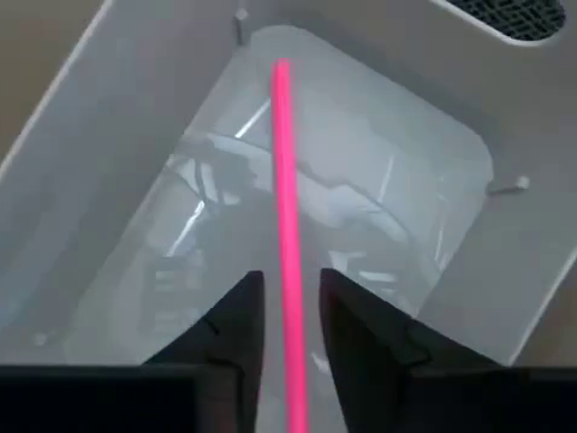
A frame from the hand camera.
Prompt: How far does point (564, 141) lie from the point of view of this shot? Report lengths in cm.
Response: Close to 12.7 centimetres.

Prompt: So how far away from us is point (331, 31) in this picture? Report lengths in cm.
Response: The depth is 15.5 centimetres.

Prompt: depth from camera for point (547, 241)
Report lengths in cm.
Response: 12.2 centimetres or so.

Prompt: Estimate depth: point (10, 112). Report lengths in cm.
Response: About 13.6 centimetres.

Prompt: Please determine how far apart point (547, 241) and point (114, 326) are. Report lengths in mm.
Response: roughly 158 millimetres

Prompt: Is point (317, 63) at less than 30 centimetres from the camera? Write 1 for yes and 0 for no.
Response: 1

